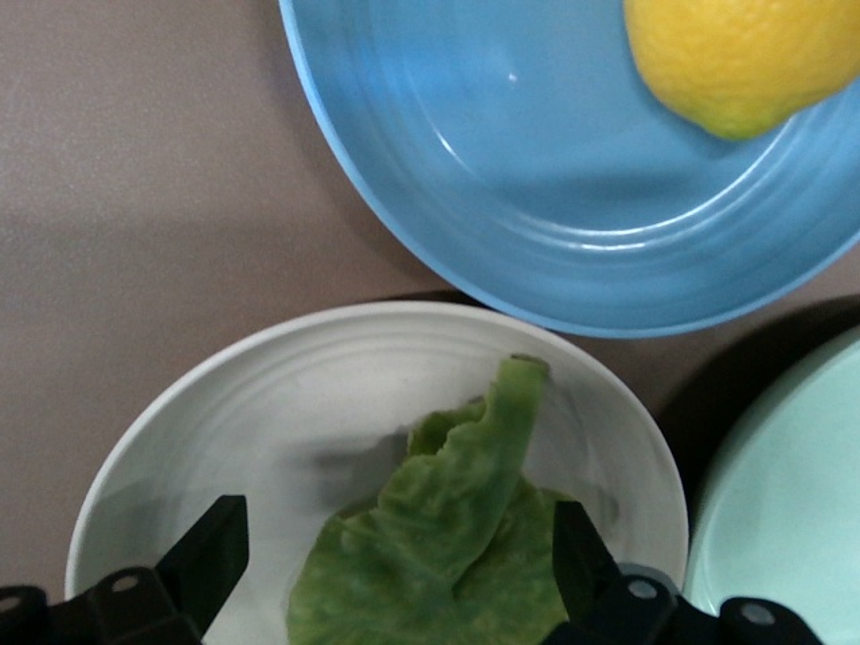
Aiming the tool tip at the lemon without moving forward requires 0.078 m right and 0.124 m up.
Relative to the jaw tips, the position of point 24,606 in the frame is lower.
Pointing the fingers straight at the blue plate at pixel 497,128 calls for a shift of 0.029 m right and 0.121 m up.
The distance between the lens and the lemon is 0.115 m.
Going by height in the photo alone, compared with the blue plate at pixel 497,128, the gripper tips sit lower.
